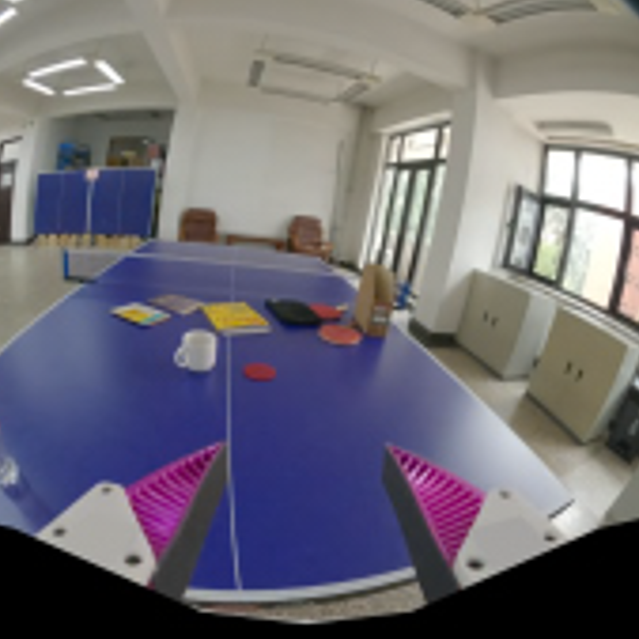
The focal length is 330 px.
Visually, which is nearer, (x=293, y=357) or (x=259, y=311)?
(x=293, y=357)

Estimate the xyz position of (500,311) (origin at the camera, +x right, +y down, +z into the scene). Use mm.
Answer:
(1866, -83, 3034)

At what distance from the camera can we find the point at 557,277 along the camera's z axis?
3.287 m

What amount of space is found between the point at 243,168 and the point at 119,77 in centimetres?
328.6

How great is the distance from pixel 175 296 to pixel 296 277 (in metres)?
0.906

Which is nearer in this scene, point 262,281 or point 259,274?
point 262,281

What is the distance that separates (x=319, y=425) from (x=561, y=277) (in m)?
3.971

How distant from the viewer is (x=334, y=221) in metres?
7.028

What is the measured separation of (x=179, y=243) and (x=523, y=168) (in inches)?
158.34

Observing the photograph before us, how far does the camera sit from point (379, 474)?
1.930 ft

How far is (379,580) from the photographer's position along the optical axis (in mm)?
361

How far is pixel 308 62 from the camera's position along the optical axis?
10.884ft

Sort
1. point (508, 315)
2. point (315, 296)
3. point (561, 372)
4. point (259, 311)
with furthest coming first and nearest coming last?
point (508, 315)
point (561, 372)
point (315, 296)
point (259, 311)

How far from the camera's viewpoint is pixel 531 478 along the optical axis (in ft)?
1.939

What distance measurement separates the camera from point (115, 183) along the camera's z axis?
5.243 metres

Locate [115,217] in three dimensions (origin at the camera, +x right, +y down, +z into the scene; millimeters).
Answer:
(-4091, -2086, 5514)

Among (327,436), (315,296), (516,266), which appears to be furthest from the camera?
(516,266)

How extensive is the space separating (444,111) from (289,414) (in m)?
4.797

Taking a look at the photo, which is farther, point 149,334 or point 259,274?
point 259,274

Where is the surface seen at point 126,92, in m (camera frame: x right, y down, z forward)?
(-3.904, -4.722, 4.645)

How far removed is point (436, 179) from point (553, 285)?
235.6 cm

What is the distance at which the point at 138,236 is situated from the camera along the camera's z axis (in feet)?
18.994

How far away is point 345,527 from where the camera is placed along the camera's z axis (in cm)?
45.6
